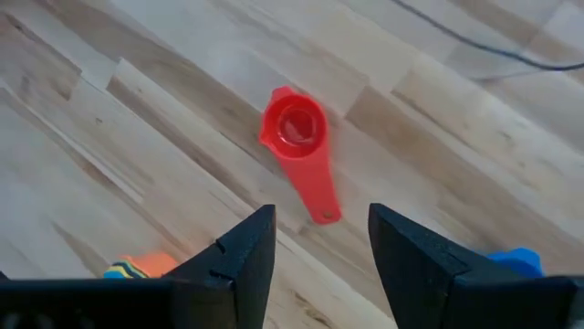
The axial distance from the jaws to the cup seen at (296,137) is 18.7cm.
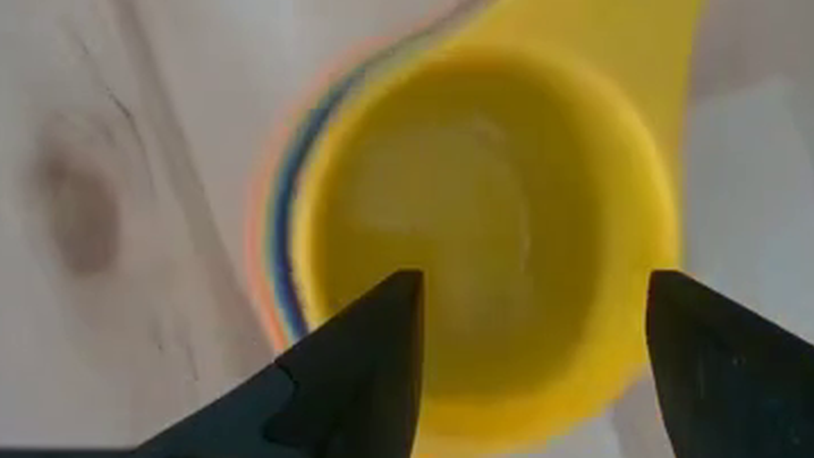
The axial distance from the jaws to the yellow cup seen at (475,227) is 4.0cm.
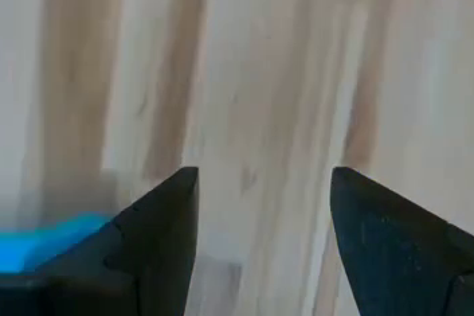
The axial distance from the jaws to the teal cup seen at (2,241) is 8.3cm.
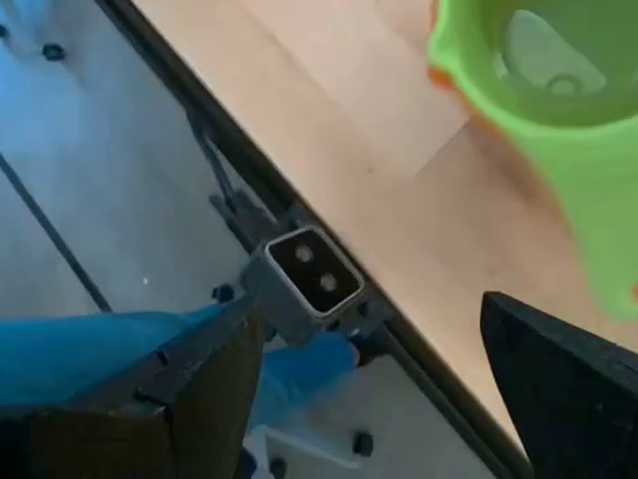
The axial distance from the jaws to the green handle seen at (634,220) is 2.6cm.
